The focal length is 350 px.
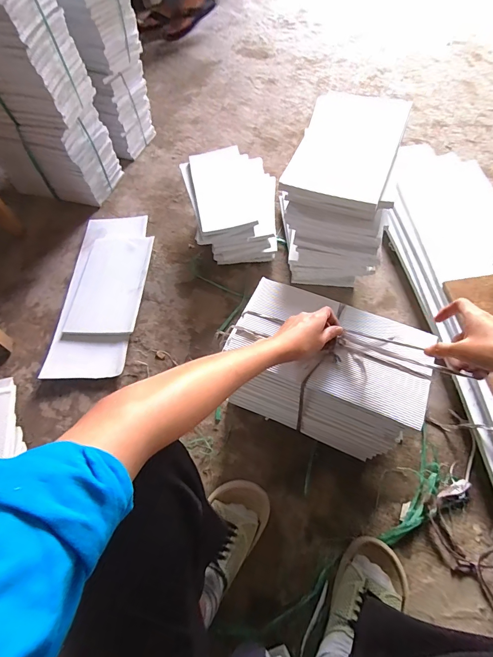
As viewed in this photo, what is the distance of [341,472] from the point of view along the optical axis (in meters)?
0.63

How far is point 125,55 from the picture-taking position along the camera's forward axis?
0.95 meters

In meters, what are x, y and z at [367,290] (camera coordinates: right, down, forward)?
(0.288, -0.089, 0.825)

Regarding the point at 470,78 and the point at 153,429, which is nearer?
the point at 153,429

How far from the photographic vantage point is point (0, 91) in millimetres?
810

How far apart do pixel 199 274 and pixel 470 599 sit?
2.622ft

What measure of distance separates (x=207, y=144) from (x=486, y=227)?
2.854 ft

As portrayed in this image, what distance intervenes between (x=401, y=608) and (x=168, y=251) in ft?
2.80

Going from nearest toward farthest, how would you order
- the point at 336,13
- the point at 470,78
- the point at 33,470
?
the point at 33,470
the point at 470,78
the point at 336,13

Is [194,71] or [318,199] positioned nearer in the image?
[318,199]

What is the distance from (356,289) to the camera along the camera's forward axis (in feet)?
2.70

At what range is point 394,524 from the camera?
586 millimetres

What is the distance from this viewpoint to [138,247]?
88.9cm

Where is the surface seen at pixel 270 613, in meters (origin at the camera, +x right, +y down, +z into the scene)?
(0.037, 0.441, 0.535)

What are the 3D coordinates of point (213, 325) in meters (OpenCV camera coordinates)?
(-0.074, -0.008, 0.786)

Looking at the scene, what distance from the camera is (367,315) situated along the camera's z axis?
545 millimetres

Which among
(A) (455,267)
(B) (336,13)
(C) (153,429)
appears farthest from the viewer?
(B) (336,13)

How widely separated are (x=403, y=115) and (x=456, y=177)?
14.56 inches

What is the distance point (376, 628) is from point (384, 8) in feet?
7.34

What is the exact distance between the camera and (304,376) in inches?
19.48

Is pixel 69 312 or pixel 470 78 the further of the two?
pixel 470 78

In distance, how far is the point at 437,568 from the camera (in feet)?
1.82

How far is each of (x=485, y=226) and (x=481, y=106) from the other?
0.69 meters
